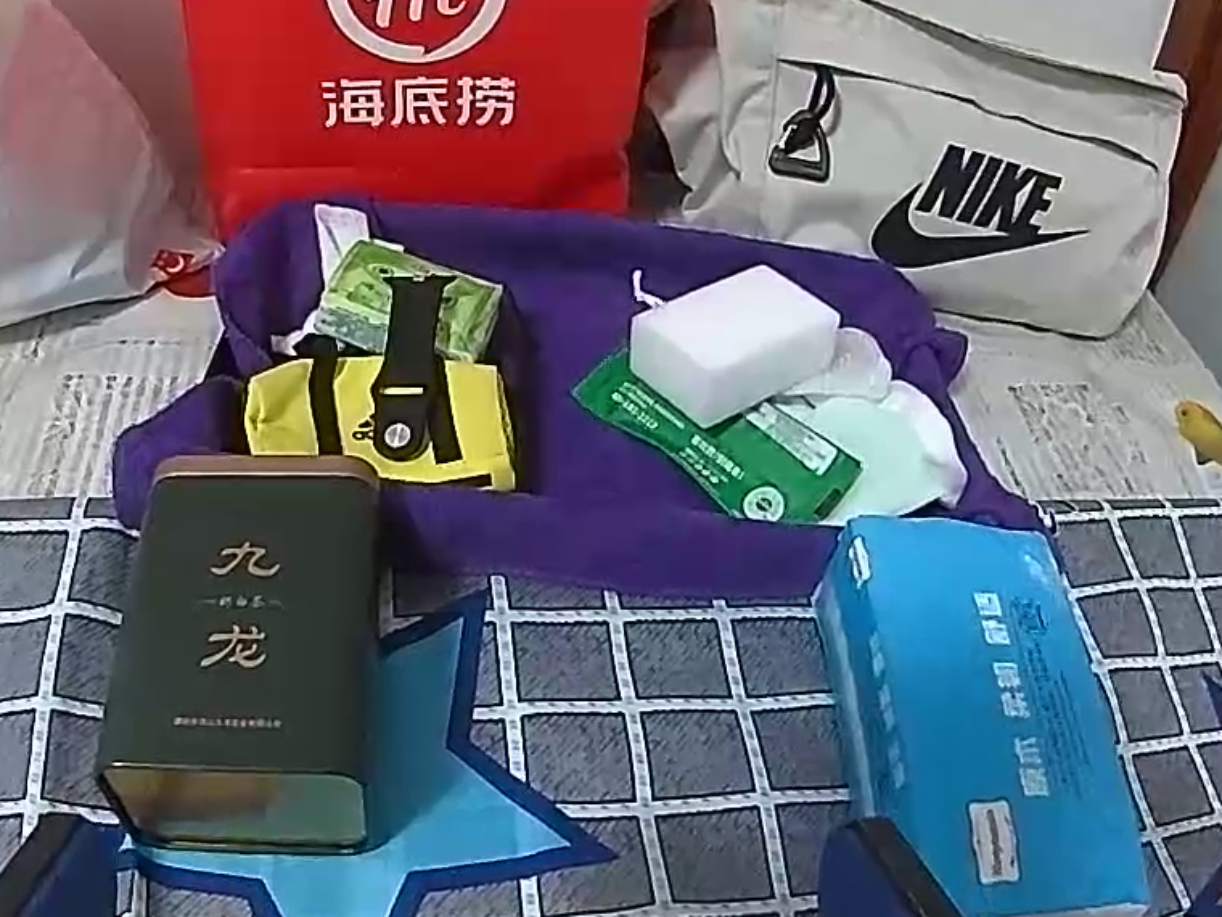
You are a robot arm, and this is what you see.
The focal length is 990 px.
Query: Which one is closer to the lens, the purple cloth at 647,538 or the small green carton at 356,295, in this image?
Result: The purple cloth
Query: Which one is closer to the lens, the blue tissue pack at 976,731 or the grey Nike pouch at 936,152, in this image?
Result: The blue tissue pack
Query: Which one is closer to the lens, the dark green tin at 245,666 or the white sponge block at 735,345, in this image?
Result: The dark green tin
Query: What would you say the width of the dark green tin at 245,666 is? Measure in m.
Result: 0.081 metres
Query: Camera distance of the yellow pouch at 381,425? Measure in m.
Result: 0.396 metres
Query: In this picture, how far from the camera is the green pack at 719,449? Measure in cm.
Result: 40.9 centimetres
